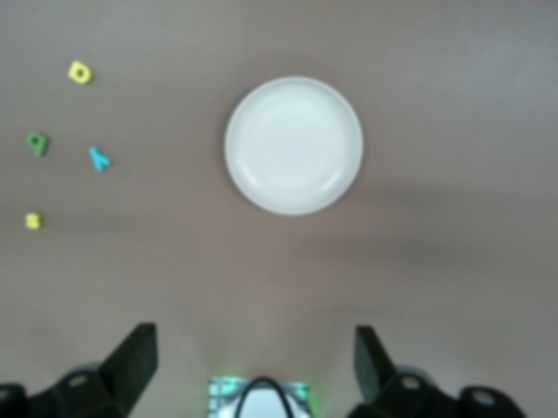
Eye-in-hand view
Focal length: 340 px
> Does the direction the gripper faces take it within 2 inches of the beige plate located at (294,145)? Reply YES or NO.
NO
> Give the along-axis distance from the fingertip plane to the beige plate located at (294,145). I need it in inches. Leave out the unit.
14
